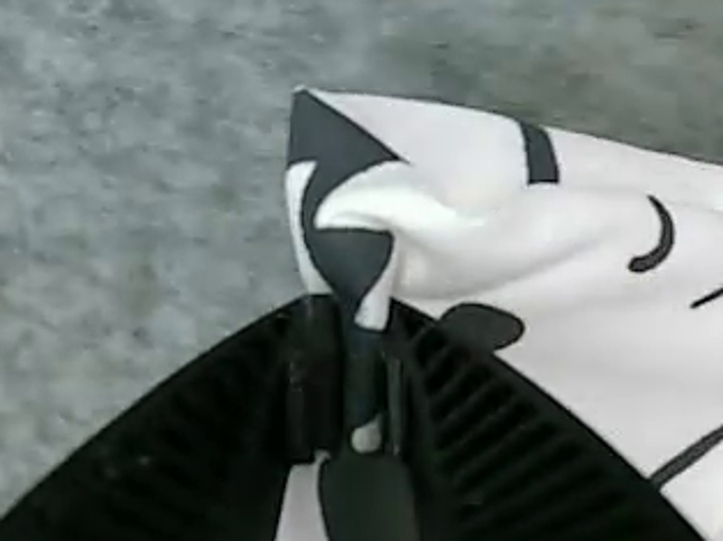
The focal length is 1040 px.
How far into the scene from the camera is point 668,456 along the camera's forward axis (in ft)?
0.45

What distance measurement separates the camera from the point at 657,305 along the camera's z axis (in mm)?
135

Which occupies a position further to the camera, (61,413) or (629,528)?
(61,413)

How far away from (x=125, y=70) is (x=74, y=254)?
0.03 metres

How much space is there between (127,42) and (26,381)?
51mm

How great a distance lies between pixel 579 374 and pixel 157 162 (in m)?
0.07

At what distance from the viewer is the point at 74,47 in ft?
0.47

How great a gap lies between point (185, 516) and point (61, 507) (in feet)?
0.04

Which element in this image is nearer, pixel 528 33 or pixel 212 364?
pixel 212 364

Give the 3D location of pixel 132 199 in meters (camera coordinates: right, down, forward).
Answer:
(-0.032, -0.010, 0.149)

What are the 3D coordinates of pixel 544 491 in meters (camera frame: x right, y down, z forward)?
(0.017, 0.020, 0.098)

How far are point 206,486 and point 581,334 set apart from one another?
2.22 inches

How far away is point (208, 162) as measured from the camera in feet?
0.49

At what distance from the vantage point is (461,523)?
95mm

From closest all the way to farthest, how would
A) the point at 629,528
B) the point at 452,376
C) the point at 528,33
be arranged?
the point at 629,528 → the point at 452,376 → the point at 528,33

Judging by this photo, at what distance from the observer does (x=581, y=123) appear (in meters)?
0.15

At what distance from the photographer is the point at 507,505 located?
9.6 cm

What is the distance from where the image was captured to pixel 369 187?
12.6 centimetres

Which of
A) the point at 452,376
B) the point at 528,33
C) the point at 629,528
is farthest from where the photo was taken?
the point at 528,33

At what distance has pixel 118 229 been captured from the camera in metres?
0.15

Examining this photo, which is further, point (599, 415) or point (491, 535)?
point (599, 415)

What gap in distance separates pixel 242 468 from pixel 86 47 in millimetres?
68

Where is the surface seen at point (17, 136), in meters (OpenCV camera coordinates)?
(-0.048, -0.019, 0.146)
